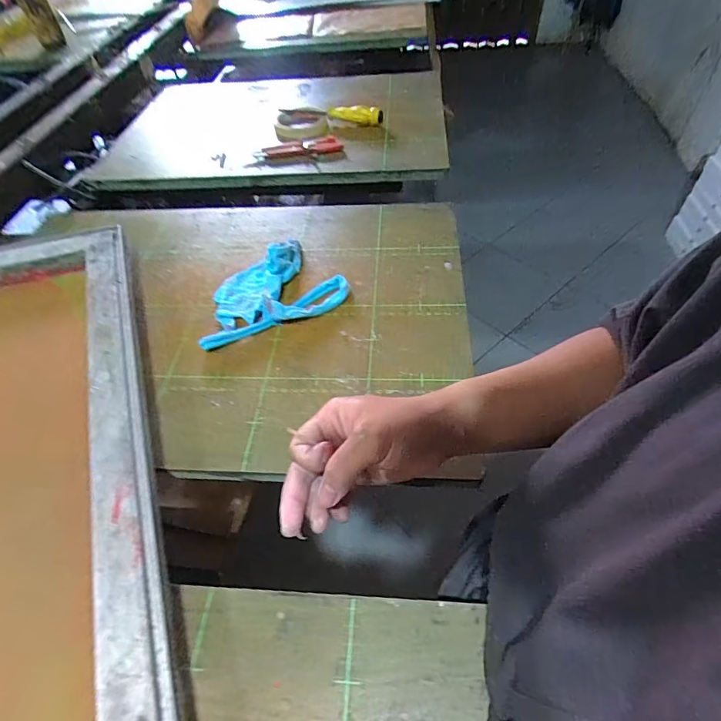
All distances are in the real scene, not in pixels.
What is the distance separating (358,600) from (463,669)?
76mm

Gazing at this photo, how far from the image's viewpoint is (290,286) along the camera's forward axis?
0.50 meters

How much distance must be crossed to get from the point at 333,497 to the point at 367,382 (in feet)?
0.53

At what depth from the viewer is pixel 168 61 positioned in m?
1.22

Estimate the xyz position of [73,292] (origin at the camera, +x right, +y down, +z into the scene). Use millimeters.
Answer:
(-329, -78, 492)

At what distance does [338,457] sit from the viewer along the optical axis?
252mm

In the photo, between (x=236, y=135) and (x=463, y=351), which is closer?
(x=463, y=351)

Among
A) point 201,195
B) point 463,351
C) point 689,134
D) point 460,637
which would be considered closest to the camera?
point 460,637

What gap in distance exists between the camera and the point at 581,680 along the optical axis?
0.21m

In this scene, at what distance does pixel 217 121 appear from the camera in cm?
93.7

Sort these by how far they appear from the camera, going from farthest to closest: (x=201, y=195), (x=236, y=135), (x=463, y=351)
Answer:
(x=236, y=135), (x=201, y=195), (x=463, y=351)

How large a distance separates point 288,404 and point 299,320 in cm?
10.3

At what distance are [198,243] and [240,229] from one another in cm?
5.8

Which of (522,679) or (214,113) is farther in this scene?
(214,113)

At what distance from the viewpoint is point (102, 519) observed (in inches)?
11.98

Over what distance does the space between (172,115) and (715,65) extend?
2.24 m

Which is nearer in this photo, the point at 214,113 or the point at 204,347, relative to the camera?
the point at 204,347

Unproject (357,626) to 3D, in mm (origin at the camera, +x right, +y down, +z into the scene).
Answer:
(-2, 176, 284)

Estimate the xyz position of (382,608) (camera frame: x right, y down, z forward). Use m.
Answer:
(0.015, 0.168, 0.291)

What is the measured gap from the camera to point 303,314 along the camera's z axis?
1.501 feet

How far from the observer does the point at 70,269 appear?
1.635 feet

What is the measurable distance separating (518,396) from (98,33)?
157.8cm

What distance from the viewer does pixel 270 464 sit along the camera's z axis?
1.177 feet
